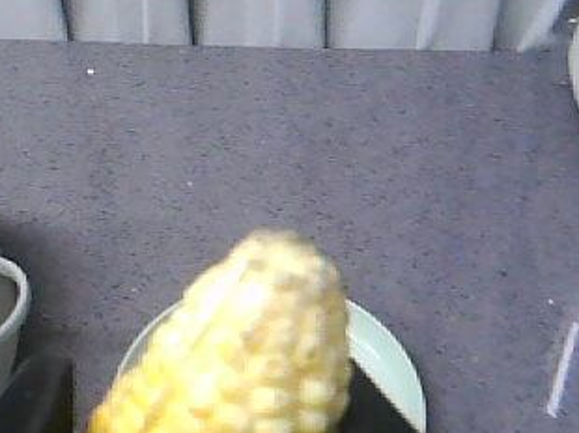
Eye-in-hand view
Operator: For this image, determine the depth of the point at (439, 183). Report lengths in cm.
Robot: About 74.5 cm.
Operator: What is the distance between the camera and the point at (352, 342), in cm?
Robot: About 62.0 cm.
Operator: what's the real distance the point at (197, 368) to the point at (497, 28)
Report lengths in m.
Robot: About 0.799 m.
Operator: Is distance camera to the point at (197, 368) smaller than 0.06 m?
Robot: No.
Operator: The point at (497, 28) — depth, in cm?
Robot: About 84.7 cm.
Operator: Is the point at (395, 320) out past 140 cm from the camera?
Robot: No.
